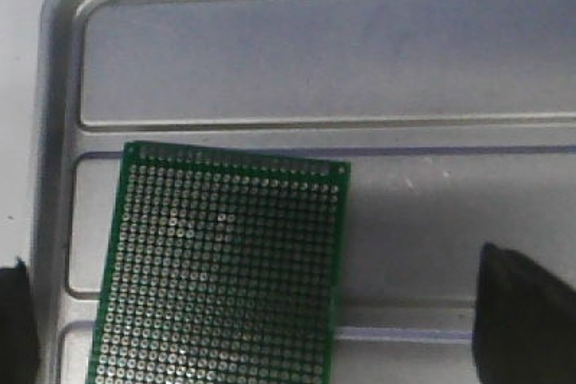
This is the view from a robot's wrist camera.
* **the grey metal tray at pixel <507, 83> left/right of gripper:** Right
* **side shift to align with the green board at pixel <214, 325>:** Left by 1.0 centimetres
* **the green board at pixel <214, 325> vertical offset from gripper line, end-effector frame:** Down by 4.0 centimetres
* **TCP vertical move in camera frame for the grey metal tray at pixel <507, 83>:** Up
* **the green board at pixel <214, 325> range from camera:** 17.8 centimetres
